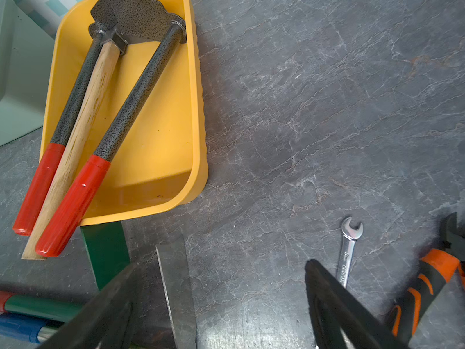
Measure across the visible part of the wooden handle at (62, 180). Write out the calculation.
True span ~ 33.0 cm
Edges: (32, 259), (115, 44)
Apparent span = sqrt((115 - 32)**2 + (259 - 44)**2) = 230 px
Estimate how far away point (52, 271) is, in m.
0.326
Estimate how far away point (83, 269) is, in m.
0.309
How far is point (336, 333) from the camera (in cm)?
7.9
